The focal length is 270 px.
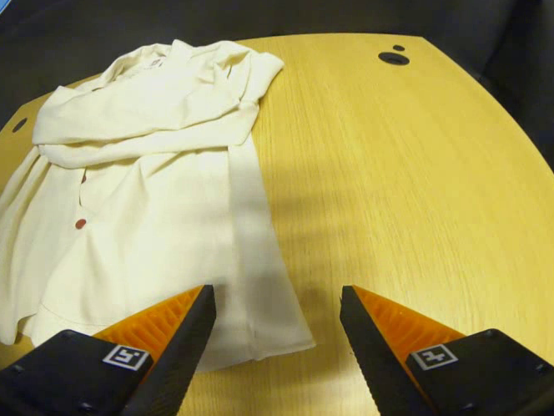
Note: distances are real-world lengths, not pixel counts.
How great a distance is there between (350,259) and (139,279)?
17.6 cm

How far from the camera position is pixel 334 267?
202 millimetres

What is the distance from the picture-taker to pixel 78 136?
26.2 cm

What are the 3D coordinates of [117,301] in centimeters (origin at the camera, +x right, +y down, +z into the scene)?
(-13.4, 9.4, 18.5)

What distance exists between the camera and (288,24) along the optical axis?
0.424 meters

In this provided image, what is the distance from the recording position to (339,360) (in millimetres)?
162

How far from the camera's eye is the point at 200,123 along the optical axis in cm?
26.5

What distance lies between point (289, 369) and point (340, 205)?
0.526 ft

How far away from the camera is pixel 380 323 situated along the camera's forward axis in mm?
107

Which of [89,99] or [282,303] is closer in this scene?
[282,303]

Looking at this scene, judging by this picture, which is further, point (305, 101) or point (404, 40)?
point (404, 40)

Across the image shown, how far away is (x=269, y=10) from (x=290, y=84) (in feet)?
0.791

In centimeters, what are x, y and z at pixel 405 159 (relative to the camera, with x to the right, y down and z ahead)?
(13.4, -5.3, 24.9)

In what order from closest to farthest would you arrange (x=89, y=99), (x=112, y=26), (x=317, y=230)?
(x=317, y=230), (x=89, y=99), (x=112, y=26)

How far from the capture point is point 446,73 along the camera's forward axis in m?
0.335

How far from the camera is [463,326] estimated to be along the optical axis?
0.156m

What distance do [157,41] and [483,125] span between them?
2.033ft

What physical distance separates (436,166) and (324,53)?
0.315 meters

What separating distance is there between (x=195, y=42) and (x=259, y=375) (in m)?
0.620

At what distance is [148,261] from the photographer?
21.0cm

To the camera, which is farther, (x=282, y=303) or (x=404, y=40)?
(x=404, y=40)

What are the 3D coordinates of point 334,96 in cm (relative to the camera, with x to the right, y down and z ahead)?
(7.7, -16.4, 31.6)

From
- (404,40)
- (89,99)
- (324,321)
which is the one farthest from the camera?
(404,40)
